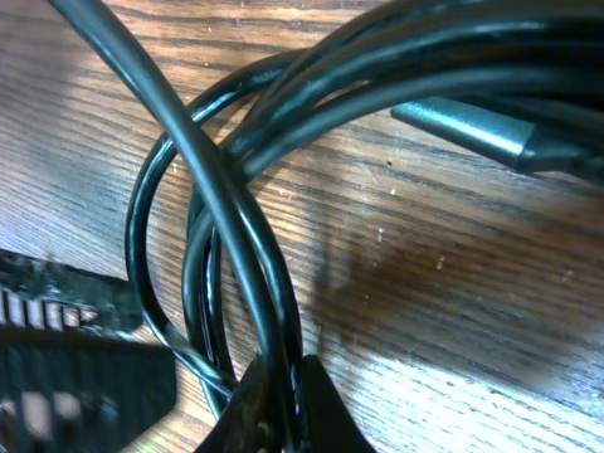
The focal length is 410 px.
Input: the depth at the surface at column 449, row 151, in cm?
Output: Roughly 6.9 centimetres.
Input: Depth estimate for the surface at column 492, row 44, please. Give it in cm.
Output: Looks like 5.4 centimetres.
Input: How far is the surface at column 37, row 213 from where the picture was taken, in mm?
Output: Somewhere near 169 millimetres.
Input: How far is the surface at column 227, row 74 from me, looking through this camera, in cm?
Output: The camera is 8.7 centimetres from the surface at column 227, row 74.
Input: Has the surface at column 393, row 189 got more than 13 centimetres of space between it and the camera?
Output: Nope
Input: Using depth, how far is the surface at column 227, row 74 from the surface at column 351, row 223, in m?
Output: Best guess: 0.041 metres.
